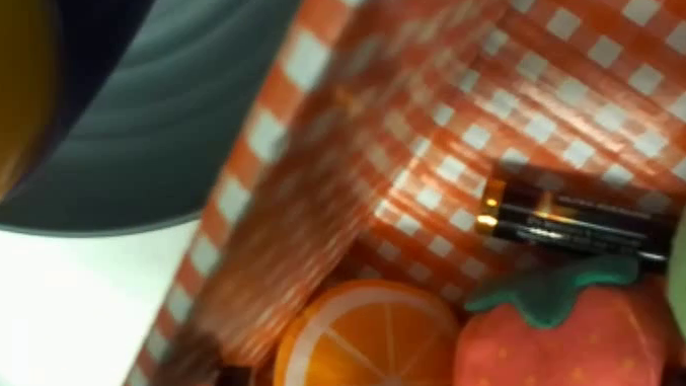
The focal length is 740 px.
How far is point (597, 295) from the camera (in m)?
0.158
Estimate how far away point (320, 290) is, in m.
0.207
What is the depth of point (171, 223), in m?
0.187
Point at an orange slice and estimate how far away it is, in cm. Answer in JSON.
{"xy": [365, 346], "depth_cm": 17.9}
